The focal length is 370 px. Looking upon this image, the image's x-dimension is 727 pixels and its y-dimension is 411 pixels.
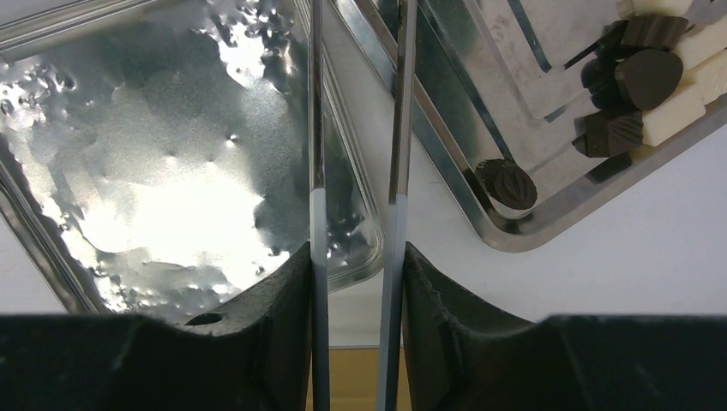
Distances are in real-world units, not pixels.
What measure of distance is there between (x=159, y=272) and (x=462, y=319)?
20.0cm

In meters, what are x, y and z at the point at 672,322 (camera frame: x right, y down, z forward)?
(0.029, 0.011, 0.034)

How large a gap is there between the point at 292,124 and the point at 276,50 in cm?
3.8

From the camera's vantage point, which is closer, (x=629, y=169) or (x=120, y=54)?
(x=120, y=54)

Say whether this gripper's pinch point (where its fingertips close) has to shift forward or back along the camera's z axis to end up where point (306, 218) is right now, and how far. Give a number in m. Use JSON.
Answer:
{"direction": "forward", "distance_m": 0.068}

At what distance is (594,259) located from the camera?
255 mm

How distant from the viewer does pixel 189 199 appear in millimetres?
208

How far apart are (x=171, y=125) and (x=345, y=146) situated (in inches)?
3.71

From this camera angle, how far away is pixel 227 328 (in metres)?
0.064

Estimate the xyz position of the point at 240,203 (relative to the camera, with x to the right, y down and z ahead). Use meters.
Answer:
(-0.069, -0.002, 0.212)

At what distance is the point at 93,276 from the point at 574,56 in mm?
308

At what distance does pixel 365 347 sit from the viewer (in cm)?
25.1

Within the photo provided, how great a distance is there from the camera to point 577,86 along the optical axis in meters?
0.220

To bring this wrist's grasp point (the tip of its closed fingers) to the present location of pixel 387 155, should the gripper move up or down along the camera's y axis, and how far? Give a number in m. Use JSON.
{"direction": "up", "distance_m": 0.047}

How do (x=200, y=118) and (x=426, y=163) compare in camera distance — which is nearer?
(x=200, y=118)

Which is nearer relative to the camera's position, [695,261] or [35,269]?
[35,269]

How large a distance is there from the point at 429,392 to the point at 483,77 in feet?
0.600

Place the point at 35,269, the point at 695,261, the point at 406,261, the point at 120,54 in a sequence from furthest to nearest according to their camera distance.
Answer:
the point at 695,261 > the point at 35,269 > the point at 120,54 > the point at 406,261

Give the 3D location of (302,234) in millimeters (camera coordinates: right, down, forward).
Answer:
(-35, 16, 221)

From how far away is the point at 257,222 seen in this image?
21.6 cm

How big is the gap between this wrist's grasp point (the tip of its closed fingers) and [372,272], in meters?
0.088

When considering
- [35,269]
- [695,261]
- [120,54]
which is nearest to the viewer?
[120,54]

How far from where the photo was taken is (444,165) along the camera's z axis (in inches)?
8.44

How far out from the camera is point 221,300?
0.740 ft

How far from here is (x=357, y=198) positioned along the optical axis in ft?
0.722

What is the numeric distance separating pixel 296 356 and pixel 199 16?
17.3 centimetres

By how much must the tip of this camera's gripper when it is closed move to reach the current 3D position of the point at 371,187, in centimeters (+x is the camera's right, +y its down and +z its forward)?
(0.8, -2.8, 7.1)
